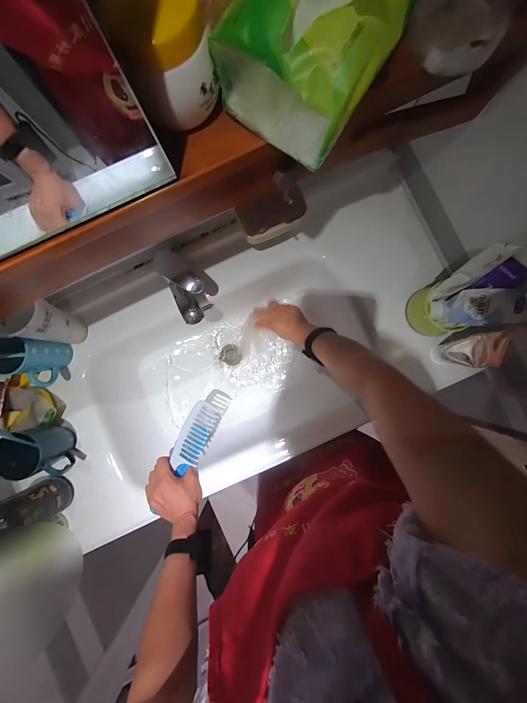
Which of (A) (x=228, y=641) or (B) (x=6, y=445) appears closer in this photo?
(A) (x=228, y=641)

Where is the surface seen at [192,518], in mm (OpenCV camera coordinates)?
(-135, 317, 487)

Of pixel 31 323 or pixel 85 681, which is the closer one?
pixel 31 323

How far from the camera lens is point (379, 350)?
56.1 cm

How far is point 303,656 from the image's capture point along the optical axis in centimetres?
16.3

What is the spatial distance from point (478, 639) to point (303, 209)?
0.51 metres

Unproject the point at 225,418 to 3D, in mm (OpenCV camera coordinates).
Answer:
(-98, 173, 667)

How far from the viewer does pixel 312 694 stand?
14.8 centimetres

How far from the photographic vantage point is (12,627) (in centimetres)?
43.5

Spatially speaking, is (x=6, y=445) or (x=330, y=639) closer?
(x=330, y=639)

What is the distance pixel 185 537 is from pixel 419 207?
78.7cm

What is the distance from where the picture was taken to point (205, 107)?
0.20m

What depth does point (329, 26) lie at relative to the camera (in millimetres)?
153

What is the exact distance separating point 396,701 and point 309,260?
0.59 metres

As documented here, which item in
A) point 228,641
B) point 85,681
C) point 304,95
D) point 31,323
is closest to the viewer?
point 304,95

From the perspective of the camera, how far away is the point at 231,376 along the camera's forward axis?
69.1cm

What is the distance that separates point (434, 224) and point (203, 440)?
651mm

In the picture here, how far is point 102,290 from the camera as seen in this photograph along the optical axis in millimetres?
555

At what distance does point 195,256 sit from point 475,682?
61.6cm

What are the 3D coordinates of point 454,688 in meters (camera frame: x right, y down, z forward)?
(0.087, 0.154, 0.118)

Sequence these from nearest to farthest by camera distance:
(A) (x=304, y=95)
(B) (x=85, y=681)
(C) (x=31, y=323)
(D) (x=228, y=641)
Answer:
(A) (x=304, y=95)
(D) (x=228, y=641)
(C) (x=31, y=323)
(B) (x=85, y=681)

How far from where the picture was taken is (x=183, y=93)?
0.607 feet

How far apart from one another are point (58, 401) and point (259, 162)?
616 mm
